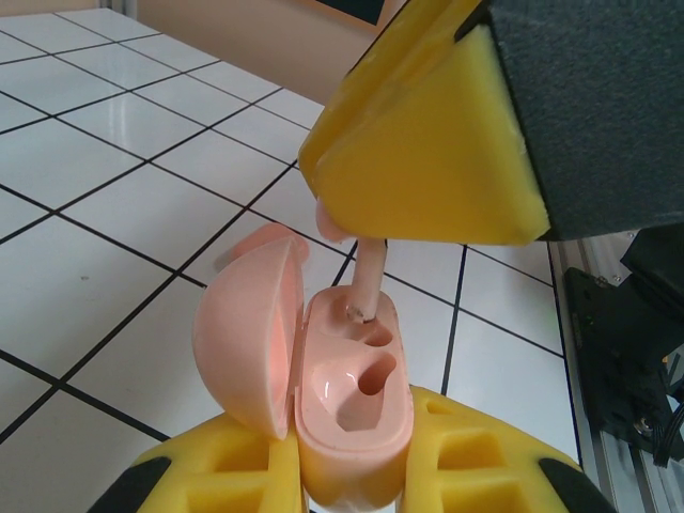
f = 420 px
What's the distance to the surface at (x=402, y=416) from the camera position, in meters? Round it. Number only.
0.07
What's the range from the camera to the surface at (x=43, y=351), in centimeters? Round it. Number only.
22
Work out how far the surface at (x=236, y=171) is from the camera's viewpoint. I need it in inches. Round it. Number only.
16
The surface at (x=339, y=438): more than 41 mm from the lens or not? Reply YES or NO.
YES
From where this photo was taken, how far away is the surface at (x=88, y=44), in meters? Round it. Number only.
0.51
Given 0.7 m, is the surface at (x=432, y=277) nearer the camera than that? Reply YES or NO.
YES
